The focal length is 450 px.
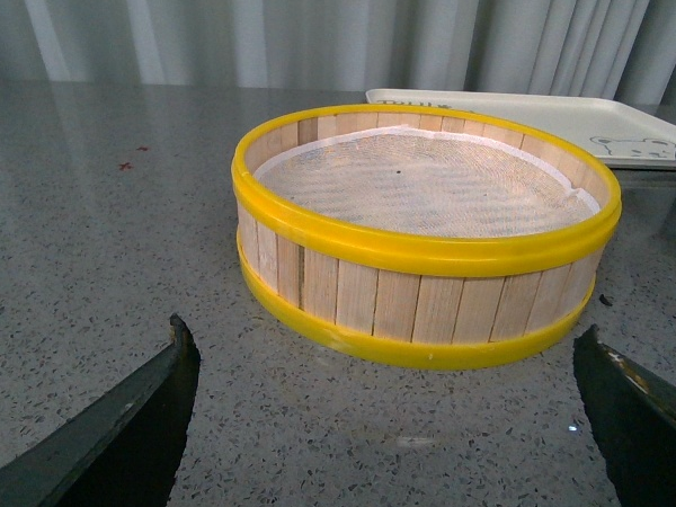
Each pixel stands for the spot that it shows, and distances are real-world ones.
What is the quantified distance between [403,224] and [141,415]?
0.677 ft

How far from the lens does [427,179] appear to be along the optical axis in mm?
326

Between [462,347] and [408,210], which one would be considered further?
[408,210]

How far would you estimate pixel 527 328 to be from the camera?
20.3 centimetres

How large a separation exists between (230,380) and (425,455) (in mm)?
86

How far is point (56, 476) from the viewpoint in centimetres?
6.1

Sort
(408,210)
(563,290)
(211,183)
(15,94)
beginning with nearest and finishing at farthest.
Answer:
(563,290) → (408,210) → (211,183) → (15,94)

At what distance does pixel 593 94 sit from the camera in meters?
0.723

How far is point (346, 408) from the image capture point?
184 mm

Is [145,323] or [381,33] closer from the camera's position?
[145,323]

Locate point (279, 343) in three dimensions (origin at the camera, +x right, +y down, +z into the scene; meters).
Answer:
(-0.028, 0.043, 0.216)

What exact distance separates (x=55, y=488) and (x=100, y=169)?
39.2 cm

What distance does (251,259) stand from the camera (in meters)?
0.238

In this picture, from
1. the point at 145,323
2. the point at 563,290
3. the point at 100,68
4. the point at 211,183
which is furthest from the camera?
the point at 100,68

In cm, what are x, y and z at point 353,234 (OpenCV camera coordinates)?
(0.6, -0.7, 18.0)

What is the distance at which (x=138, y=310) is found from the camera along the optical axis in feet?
0.762

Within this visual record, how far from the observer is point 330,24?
0.688 meters

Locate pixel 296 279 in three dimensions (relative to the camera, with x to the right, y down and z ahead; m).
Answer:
(-0.019, 0.012, 0.208)

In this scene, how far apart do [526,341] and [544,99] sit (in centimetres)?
60.8

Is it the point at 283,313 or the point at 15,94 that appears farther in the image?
the point at 15,94

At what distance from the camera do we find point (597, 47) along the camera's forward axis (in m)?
0.682

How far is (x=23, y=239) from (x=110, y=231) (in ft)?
0.173

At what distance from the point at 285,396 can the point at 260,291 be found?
6.4 cm
